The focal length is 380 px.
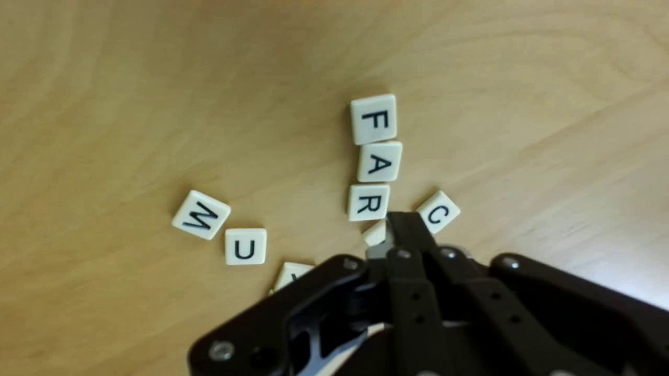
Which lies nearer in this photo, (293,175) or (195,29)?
(195,29)

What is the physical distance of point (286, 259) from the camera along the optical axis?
0.191m

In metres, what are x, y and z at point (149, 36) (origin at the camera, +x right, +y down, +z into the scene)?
(-0.063, -0.052, 0.128)

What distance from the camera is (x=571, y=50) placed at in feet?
0.547

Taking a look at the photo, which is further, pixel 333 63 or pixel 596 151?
pixel 596 151

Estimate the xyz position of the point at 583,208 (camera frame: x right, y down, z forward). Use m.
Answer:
(0.142, 0.010, 0.221)

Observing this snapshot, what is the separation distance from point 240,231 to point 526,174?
0.146 meters

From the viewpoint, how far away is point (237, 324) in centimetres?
9.4

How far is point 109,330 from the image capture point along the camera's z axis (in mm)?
189

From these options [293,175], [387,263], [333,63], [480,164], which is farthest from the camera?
[480,164]

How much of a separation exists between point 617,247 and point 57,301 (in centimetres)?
31.7

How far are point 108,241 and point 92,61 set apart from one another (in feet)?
0.249

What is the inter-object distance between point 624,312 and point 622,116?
13.7 centimetres

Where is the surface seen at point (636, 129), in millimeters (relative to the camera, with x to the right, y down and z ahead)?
(155, -32, 199)

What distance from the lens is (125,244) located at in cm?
16.6

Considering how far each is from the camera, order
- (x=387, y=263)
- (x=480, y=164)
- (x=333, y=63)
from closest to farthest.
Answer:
(x=387, y=263) < (x=333, y=63) < (x=480, y=164)

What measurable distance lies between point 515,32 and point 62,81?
0.169m

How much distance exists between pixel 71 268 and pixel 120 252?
0.070ft

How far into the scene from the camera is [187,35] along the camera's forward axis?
130 mm

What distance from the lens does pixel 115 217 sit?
6.25 inches

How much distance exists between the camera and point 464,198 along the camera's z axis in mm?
197

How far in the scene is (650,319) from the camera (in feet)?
0.310
